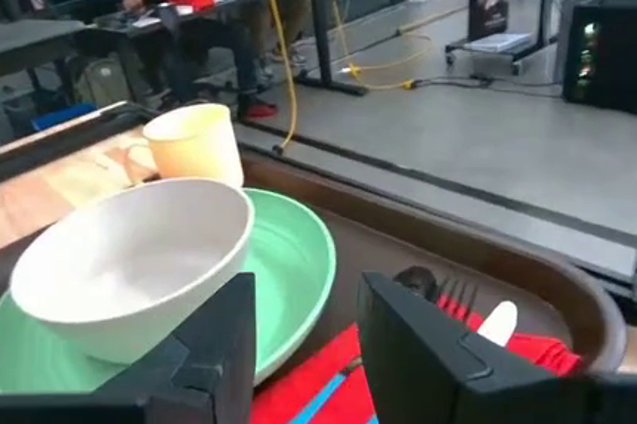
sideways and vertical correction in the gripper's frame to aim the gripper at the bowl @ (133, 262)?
0.122 m to the left, 0.138 m down.
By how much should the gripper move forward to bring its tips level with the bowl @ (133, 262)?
Approximately 0.287 m.
